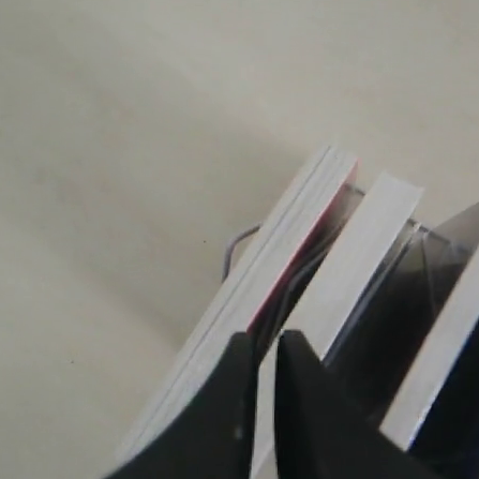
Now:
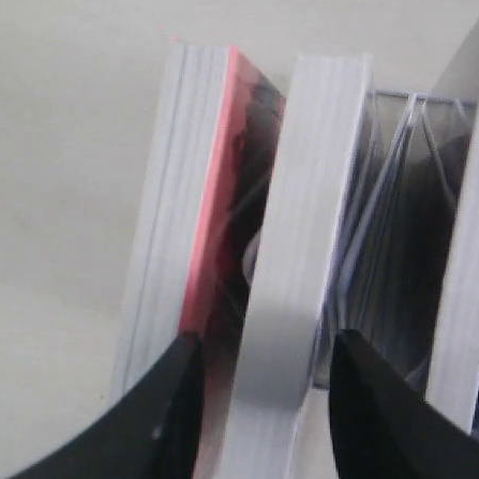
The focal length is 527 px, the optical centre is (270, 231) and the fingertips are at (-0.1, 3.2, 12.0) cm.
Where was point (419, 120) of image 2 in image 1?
[418, 243]
